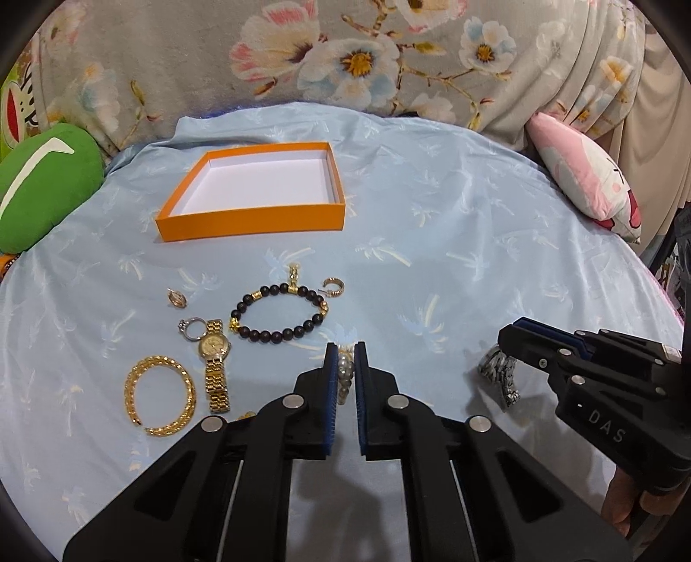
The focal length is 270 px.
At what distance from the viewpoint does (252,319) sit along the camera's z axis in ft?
0.624

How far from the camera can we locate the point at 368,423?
0.068 metres

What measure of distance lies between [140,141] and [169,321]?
0.540m

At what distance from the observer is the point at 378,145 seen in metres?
0.420

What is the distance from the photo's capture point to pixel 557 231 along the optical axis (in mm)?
342

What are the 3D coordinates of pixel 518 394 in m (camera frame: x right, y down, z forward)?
(0.119, 0.078, 0.143)

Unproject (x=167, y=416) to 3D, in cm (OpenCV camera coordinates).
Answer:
(-11.6, 8.8, 12.7)

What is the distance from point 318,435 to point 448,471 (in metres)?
0.035

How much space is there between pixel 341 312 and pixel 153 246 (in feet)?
0.737

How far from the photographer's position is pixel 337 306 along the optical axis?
0.674ft

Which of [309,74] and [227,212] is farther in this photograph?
[309,74]

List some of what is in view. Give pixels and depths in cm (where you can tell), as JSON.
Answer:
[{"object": "small pendant", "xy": [177, 299], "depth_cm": 18.7}, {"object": "empty orange box", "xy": [255, 225], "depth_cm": 25.0}, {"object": "hoop earring", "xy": [333, 287]}, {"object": "pearl bracelet", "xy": [345, 372]}, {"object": "floral blanket", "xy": [345, 56], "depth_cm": 39.6}, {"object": "pink pillow", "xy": [587, 177]}]

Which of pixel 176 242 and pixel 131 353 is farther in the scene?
pixel 176 242

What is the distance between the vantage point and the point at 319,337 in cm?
18.4

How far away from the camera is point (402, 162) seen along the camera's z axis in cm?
40.4

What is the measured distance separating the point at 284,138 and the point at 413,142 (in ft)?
0.792

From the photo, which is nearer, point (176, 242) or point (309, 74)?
point (176, 242)

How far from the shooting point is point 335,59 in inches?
15.78
